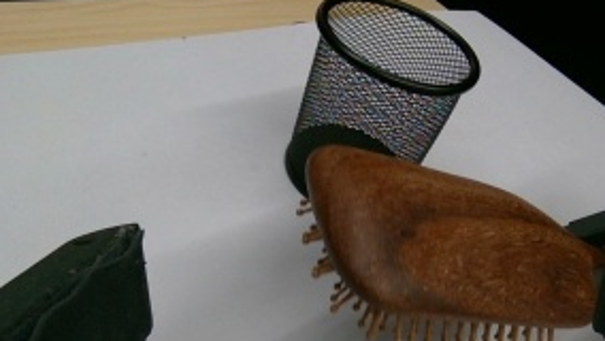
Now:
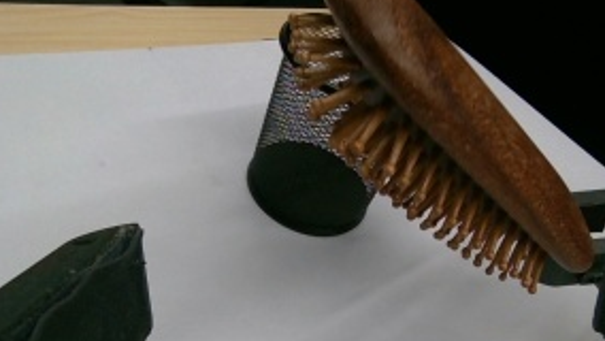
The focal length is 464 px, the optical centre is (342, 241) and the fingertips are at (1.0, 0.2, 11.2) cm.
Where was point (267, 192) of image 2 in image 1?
[305, 176]
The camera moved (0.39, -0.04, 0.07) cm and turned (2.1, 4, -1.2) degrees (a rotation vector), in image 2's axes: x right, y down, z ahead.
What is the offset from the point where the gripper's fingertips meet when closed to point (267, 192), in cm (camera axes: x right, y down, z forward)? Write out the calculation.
In image 1: (305, 176)
Lens distortion: small
Without the rotation = (305, 176) rotated by (-2.1, -4, 1.2) degrees = (274, 192)
Shift in x = 274 - 267 = 7 px, too small to triangulate
Estimated depth ≈ 27.9 cm
Right of the camera = (x - centre x) × depth / focal length = (267 - 342) × 27.9 / 464 = -4.5 cm
Down from the camera = (y - centre y) × depth / focal length = (192 - 241) × 27.9 / 464 = -2.9 cm
Offset = (right, down, depth) - fingertips = (-4.5, -2.9, 27.9) - (1.0, 0.2, 11.2) = (-5.5, -3.1, 16.7) cm
Would closing now pinch that exact spot? no
